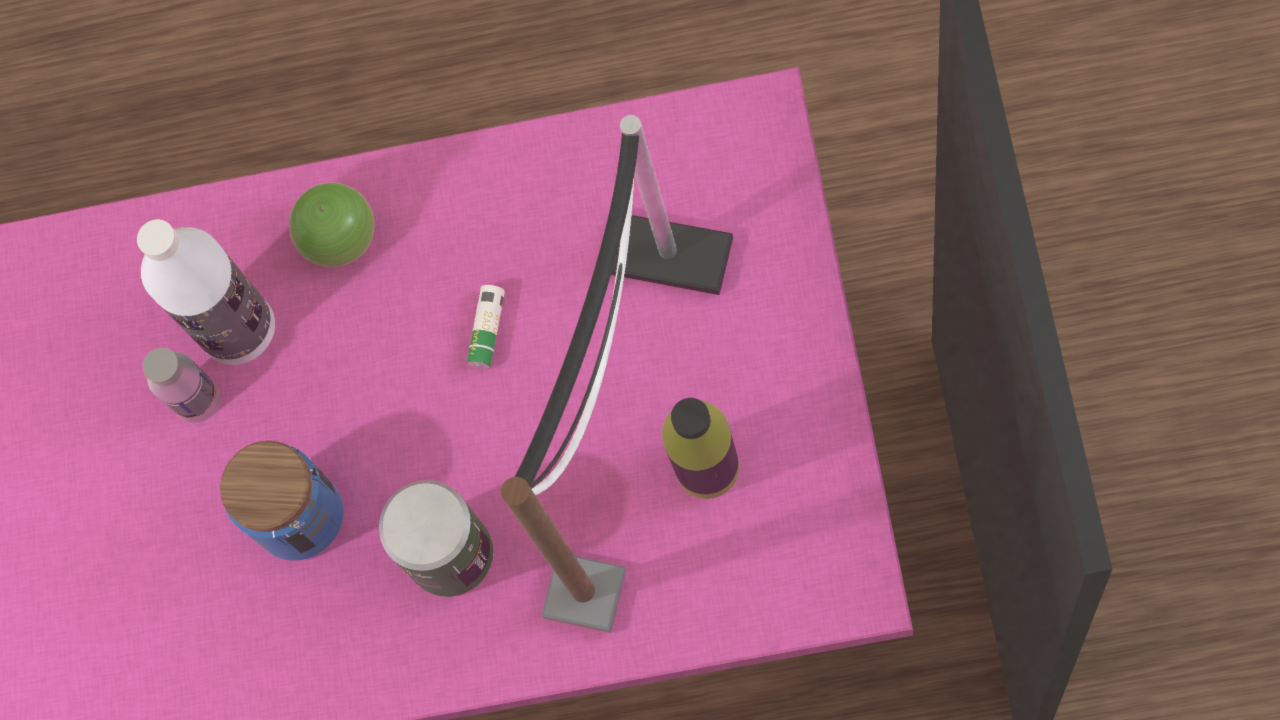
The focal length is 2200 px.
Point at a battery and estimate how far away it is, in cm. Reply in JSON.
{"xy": [485, 326], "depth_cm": 188.8}
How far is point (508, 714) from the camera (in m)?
2.696
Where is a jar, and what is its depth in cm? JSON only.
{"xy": [281, 500], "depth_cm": 176.8}
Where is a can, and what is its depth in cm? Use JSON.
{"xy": [436, 538], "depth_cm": 174.2}
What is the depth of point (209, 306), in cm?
179.9
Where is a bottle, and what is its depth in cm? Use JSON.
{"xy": [181, 385], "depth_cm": 184.2}
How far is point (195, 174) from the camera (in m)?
2.974
